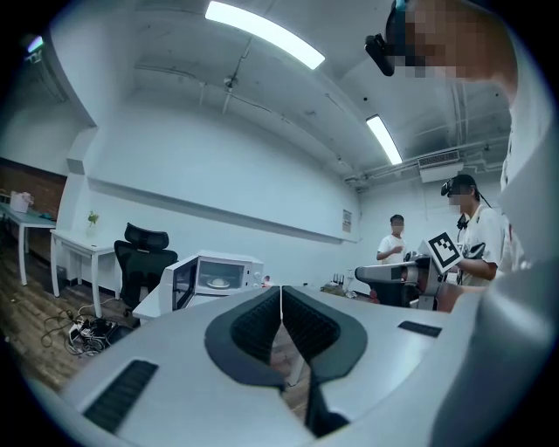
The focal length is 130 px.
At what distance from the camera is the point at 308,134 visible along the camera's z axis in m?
2.011

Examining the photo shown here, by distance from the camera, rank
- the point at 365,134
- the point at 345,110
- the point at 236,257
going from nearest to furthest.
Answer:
the point at 236,257 < the point at 345,110 < the point at 365,134

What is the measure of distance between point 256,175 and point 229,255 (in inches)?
54.84

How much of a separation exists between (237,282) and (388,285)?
3.192 feet

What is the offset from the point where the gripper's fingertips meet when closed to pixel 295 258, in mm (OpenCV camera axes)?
(296, 608, 2293)

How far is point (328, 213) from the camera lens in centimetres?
276.4

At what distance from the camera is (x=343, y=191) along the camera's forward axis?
3.159 metres

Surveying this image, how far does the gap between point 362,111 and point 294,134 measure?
1.213 meters

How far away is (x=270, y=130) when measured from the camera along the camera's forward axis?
2105 mm

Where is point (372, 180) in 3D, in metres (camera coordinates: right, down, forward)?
(2.465, -1.147, 2.985)

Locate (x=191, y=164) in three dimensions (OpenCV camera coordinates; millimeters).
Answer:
(-1145, -772, 1459)

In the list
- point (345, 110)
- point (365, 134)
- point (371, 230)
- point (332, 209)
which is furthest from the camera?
point (371, 230)

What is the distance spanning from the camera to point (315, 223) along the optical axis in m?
2.531

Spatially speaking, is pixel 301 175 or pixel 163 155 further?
pixel 301 175

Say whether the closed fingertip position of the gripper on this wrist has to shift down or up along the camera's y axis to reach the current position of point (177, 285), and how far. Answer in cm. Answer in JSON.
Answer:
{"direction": "down", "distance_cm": 18.8}

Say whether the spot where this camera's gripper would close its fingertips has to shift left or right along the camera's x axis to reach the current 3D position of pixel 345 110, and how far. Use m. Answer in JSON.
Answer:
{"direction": "right", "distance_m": 1.042}

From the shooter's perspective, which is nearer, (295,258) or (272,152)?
(272,152)

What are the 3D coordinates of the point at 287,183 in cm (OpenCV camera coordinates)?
(14.6, -69.1, 223.4)

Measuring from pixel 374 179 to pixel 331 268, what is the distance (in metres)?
2.562

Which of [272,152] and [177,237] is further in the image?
[272,152]

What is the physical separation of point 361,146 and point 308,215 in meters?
1.846

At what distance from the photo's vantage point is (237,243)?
1876 millimetres

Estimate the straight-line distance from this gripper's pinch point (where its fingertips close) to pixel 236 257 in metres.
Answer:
0.830

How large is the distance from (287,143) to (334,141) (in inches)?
37.51

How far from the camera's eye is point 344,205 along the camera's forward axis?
3123 mm

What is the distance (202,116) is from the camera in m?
1.502

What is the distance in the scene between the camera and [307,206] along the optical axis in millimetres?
2436
